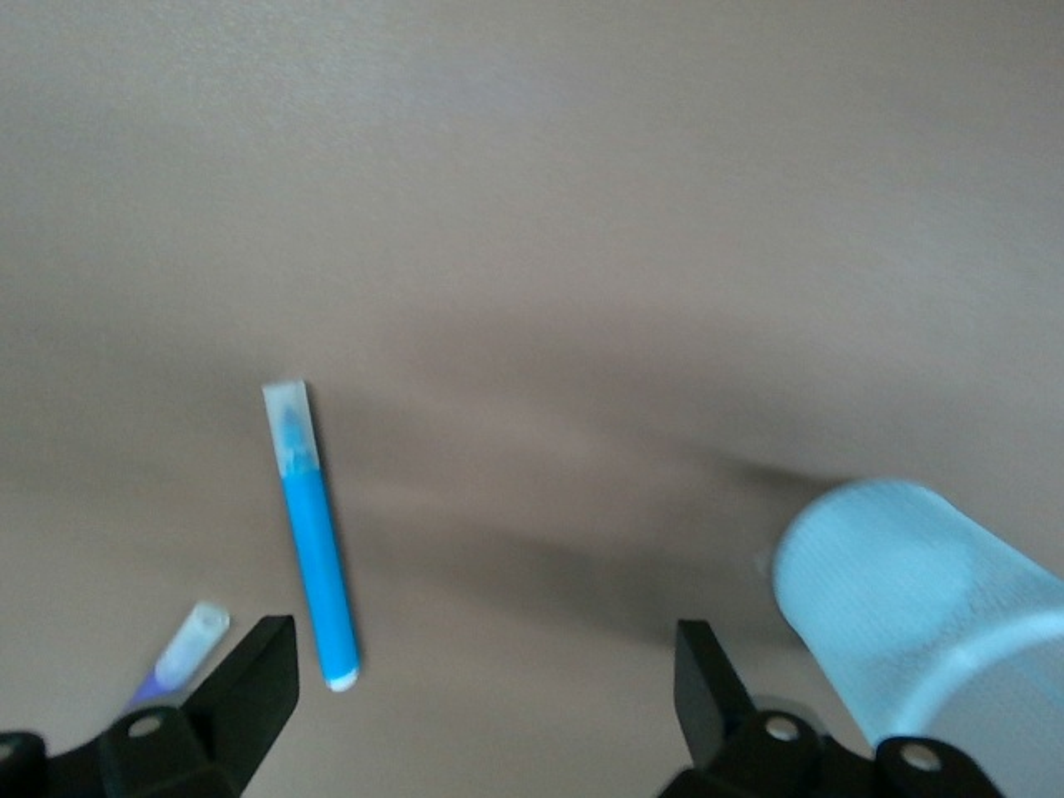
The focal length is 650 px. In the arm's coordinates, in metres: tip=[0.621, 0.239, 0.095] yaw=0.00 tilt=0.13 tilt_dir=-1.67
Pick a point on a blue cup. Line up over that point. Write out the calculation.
Blue cup: at (906, 607)
Spot straight below the gripper: (509, 492)
Gap right in the image ~ 0.121 m
Gap up in the image ~ -0.010 m
Image right, in the arm's axes = (cos(yaw), sin(yaw)) = (cos(0.00), sin(0.00)) = (1.000, 0.000)
Image up, in the arm's axes = (-sin(yaw), cos(yaw)) = (0.000, 1.000)
Move = gap right * image right + gap up * image up = 0.121 * (1.000, 0.000) + (-0.010) * (0.000, 1.000) = (0.121, -0.010) m
Goal = tip + move = (0.621, 0.239) + (0.121, -0.010) = (0.742, 0.229) m
Distance to move = sqrt(0.121**2 + (-0.010)**2) = 0.121 m
Lined up already (within 0.02 m)? 0.121 >= 0.02, so no
